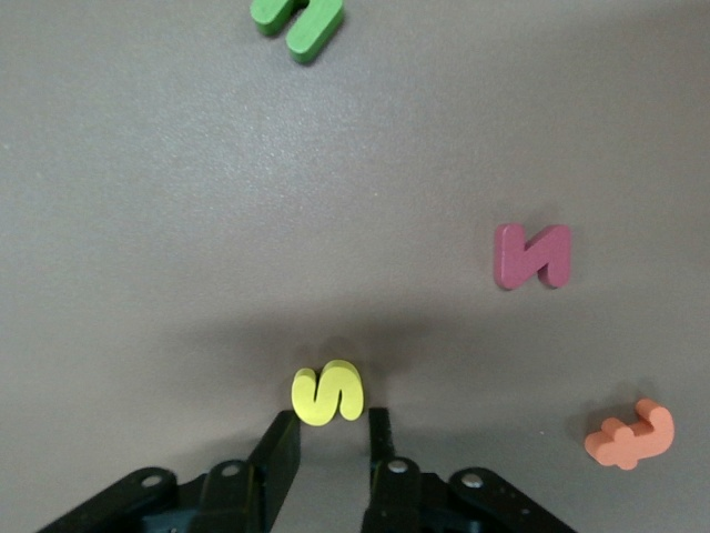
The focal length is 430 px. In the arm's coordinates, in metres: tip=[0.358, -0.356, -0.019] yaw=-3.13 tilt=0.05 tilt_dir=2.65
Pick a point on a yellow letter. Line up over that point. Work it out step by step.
Yellow letter: pixel (314, 400)
Spot straight below the gripper: (331, 434)
Error right in the image ~ -0.005 m
Error up in the image ~ 0.020 m
Image right, in the arm's axes = (cos(yaw), sin(yaw)) = (cos(-3.13), sin(-3.13)) = (-1.000, -0.012)
Image up, in the arm's axes = (-sin(yaw), cos(yaw)) = (0.012, -1.000)
Move = error right * image right + error up * image up = -0.005 * (-1.000, -0.012) + 0.020 * (0.012, -1.000) = (0.005, -0.020) m
Target = tip + move = (0.358, -0.356) + (0.005, -0.020) = (0.363, -0.376) m
Length of the move = sqrt(0.005**2 + (-0.020)**2) = 0.021 m
Lined up already (within 0.02 m)? 0.021 >= 0.02, so no
